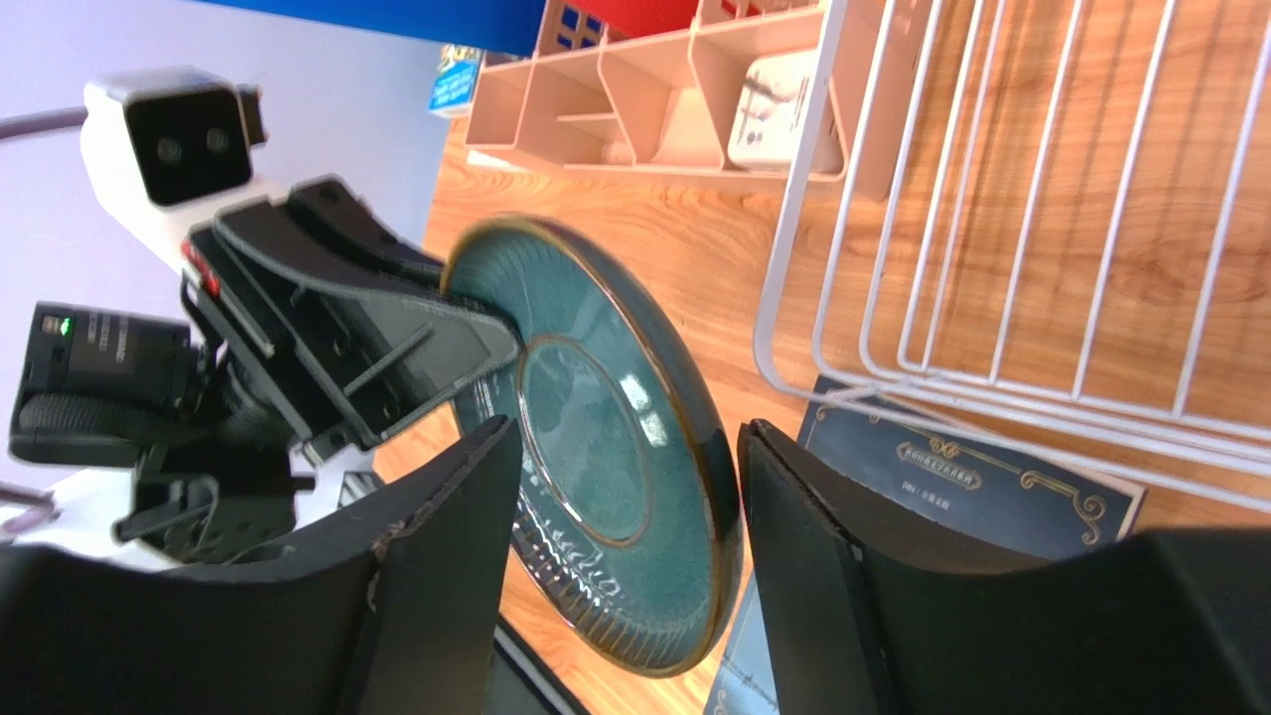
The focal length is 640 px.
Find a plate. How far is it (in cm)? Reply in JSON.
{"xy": [624, 529], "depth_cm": 19.2}
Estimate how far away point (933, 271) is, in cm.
31.7
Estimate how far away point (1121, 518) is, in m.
0.23
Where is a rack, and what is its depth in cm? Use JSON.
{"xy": [1087, 276], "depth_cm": 26.9}
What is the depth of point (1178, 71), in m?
0.26
